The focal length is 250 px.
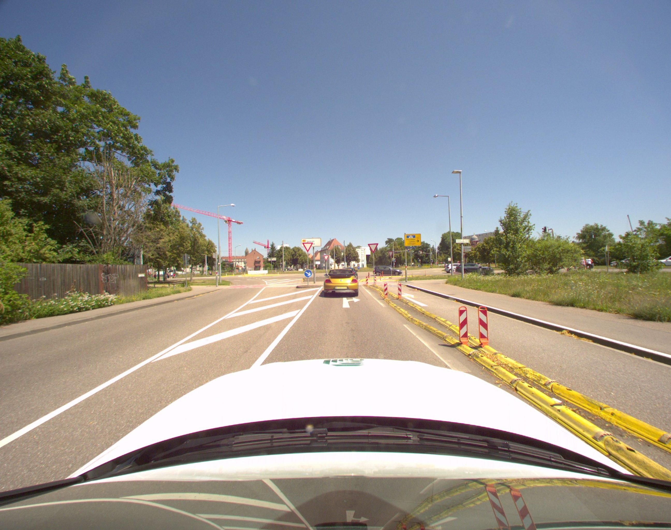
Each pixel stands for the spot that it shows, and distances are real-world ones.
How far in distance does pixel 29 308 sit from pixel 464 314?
47.3 ft

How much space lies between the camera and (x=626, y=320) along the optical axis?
5831mm

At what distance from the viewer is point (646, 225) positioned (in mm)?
44705

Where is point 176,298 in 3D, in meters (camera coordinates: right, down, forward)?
(-9.80, 2.05, 15.02)

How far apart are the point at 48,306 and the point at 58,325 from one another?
2.50 metres

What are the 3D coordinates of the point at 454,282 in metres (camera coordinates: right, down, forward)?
(7.79, 1.28, 17.08)

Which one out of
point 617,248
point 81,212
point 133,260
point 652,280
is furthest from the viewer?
point 617,248

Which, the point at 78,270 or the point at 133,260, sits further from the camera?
the point at 133,260

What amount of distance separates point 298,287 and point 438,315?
12381 millimetres

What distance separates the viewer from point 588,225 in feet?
233

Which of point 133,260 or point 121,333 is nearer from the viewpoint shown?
point 121,333

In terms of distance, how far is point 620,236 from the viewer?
20955mm

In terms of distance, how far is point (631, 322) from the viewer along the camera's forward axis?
569cm

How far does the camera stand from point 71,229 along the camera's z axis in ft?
45.4

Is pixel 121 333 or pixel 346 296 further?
pixel 346 296

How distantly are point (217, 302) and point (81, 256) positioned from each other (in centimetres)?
736

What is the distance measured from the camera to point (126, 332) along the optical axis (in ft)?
22.0

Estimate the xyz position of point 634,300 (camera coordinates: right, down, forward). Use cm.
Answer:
(714, 88, 610)

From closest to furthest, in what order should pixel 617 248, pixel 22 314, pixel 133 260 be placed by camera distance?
pixel 22 314, pixel 133 260, pixel 617 248

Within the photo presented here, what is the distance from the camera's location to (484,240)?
73.1 m

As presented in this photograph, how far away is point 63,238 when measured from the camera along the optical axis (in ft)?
47.9

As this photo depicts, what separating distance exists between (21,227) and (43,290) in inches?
120

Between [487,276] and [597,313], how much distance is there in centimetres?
1265
